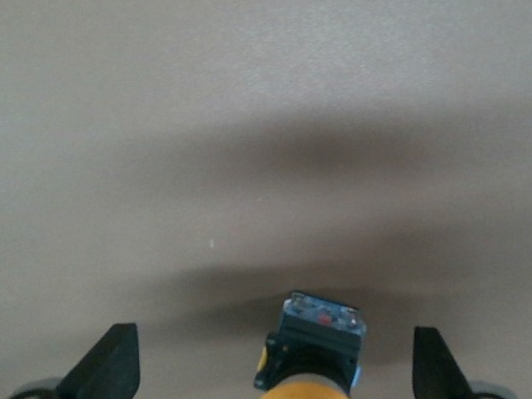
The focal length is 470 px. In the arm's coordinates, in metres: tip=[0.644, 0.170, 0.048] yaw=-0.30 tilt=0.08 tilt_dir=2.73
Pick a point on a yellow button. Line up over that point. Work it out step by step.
Yellow button: at (308, 391)
Going straight down, the gripper lands at: (289, 308)
Error right in the picture ~ 0.012 m
Error up in the picture ~ -0.007 m
Picture right, in the arm's axes = (cos(yaw), sin(yaw)) = (cos(-0.30), sin(-0.30)) = (0.955, -0.296)
Picture up, in the arm's axes = (-sin(yaw), cos(yaw)) = (0.296, 0.955)
Move = error right * picture right + error up * picture up = 0.012 * (0.955, -0.296) + (-0.007) * (0.296, 0.955) = (0.009, -0.010) m
Goal = tip + move = (0.644, 0.170) + (0.009, -0.010) = (0.653, 0.160) m
Length of the move = sqrt(0.009**2 + (-0.010)**2) = 0.013 m
Lined up to begin with (within 0.02 m)? 0.013 < 0.02, so yes
